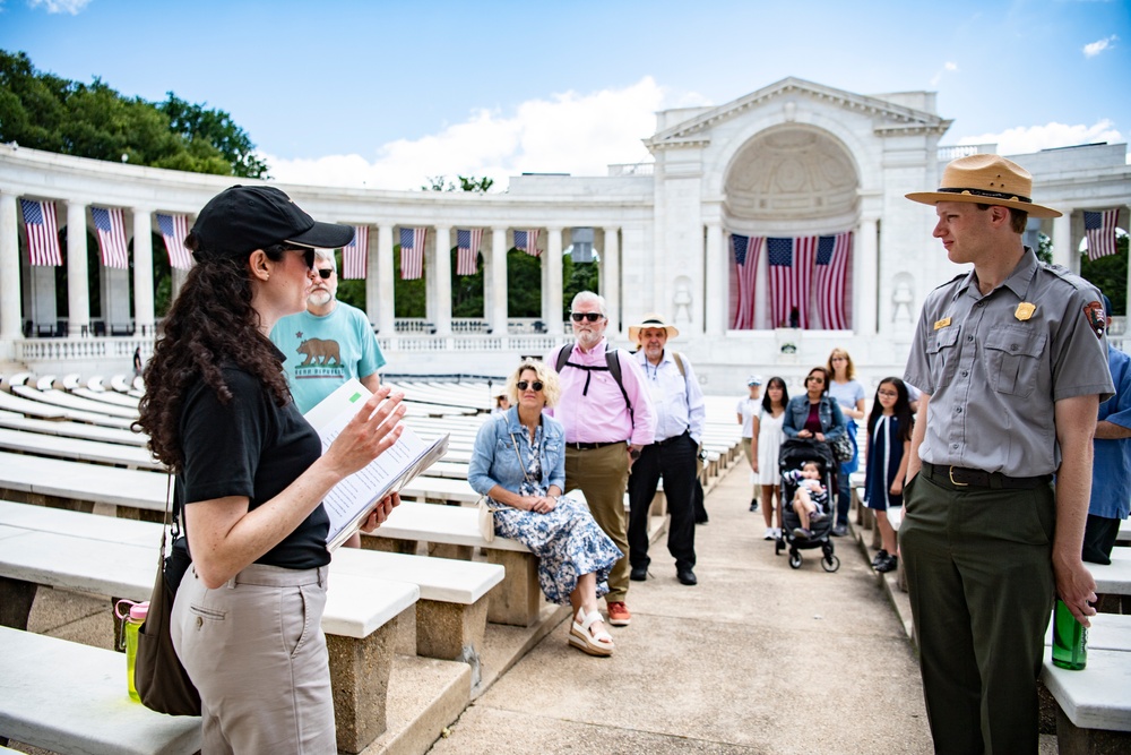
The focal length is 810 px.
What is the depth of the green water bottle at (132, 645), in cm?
264.6
